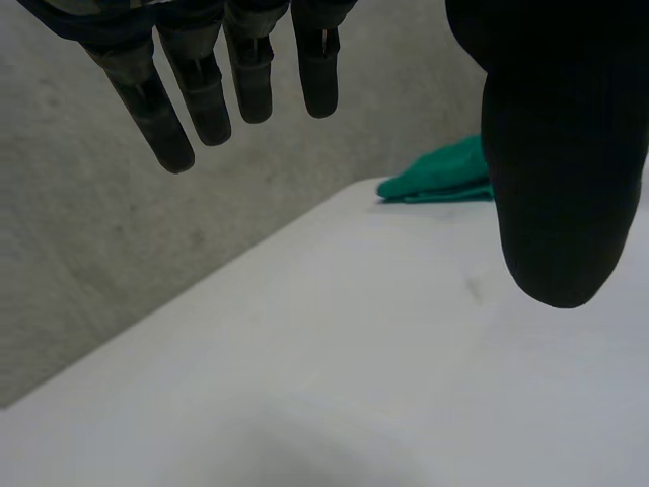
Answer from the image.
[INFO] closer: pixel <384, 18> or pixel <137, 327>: Pixel <137, 327>.
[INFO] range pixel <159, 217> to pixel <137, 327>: 187 mm.
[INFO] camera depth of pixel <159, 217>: 685 mm.
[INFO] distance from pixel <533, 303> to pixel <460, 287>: 76 mm.
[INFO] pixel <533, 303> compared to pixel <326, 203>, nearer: Pixel <533, 303>.
